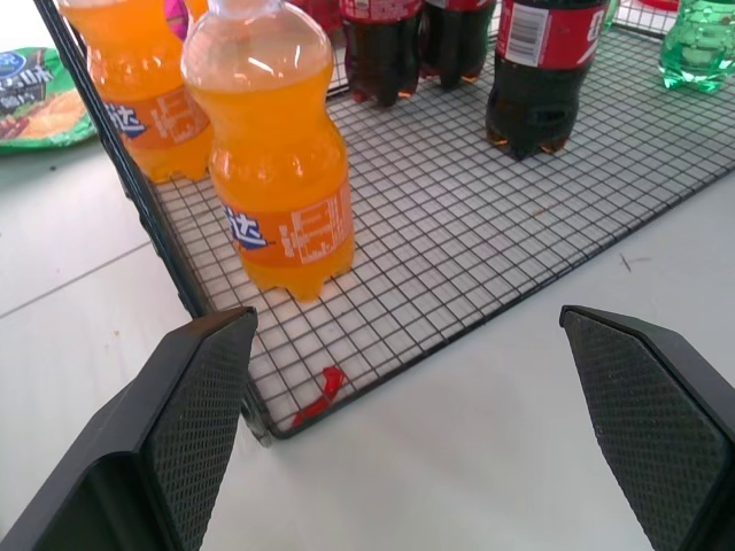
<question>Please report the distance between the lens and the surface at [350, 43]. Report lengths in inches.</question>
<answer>13.4in</answer>
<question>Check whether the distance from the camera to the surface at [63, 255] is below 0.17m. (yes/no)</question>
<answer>no</answer>
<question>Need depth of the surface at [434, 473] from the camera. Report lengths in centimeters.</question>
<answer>18.0cm</answer>
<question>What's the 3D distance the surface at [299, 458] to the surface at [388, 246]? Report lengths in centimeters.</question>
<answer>13.0cm</answer>
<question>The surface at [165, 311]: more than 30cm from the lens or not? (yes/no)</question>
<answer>no</answer>
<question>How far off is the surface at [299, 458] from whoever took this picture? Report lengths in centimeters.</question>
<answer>18.8cm</answer>
